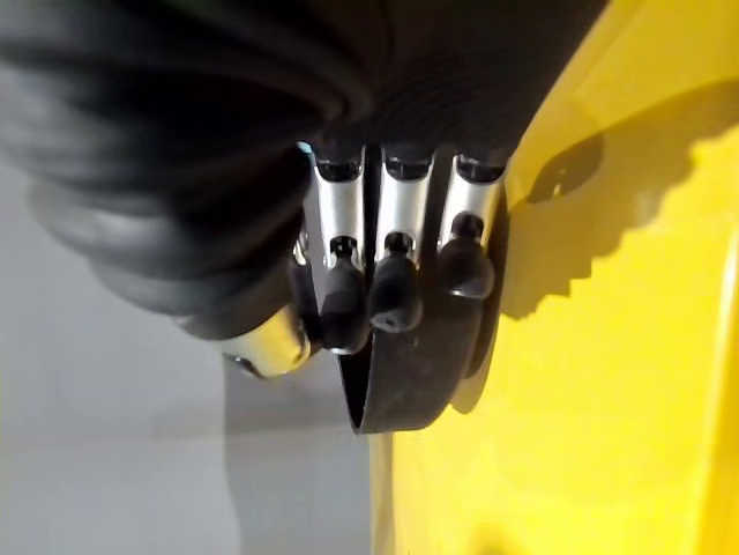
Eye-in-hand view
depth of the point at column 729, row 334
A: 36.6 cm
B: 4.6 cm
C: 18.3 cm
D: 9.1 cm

D: 9.1 cm

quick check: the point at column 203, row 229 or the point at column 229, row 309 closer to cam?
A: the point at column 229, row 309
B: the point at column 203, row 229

B: the point at column 203, row 229

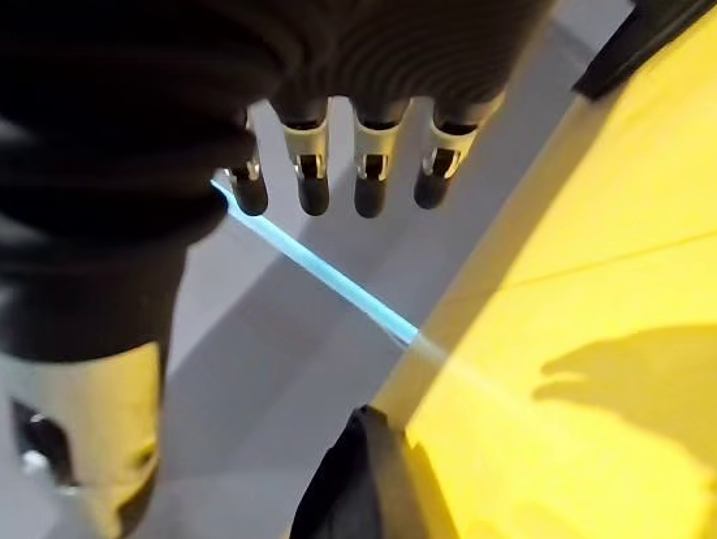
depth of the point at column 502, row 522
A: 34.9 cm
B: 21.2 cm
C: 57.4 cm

B: 21.2 cm

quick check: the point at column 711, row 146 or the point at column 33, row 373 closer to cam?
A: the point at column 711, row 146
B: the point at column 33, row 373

B: the point at column 33, row 373

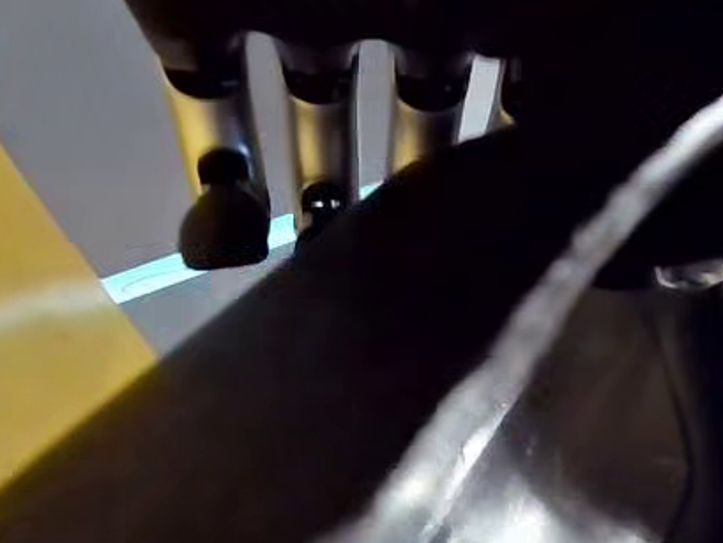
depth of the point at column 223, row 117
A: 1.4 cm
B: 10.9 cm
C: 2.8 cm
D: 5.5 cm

B: 10.9 cm

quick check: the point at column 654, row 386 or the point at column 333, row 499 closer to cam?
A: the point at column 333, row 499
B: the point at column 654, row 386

A: the point at column 333, row 499

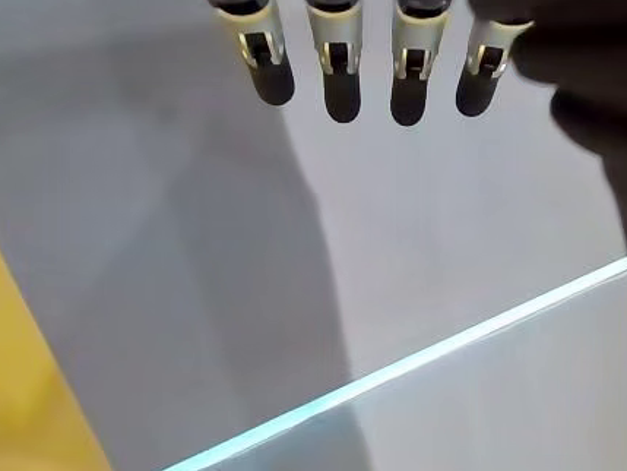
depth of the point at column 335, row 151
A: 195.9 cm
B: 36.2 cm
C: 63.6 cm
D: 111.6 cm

C: 63.6 cm

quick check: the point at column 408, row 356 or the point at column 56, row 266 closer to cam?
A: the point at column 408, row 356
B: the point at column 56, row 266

B: the point at column 56, row 266

